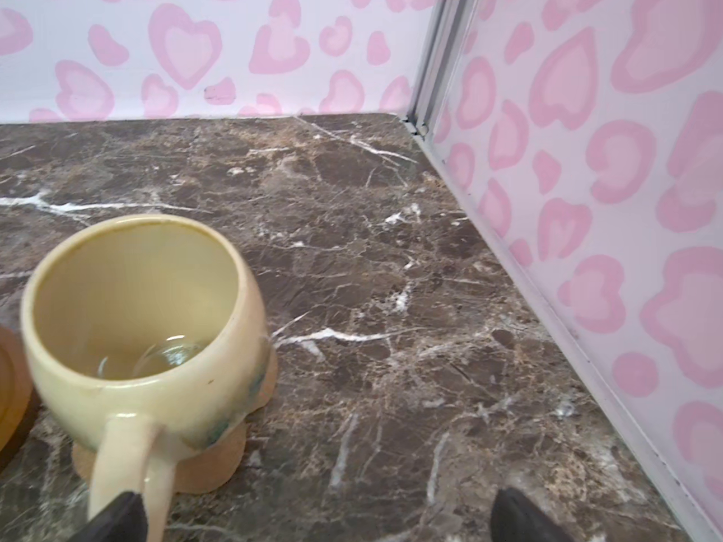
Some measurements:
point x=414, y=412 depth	24 centimetres
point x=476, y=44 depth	46 centimetres
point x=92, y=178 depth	32 centimetres
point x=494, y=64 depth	44 centimetres
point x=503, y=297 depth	32 centimetres
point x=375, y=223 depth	35 centimetres
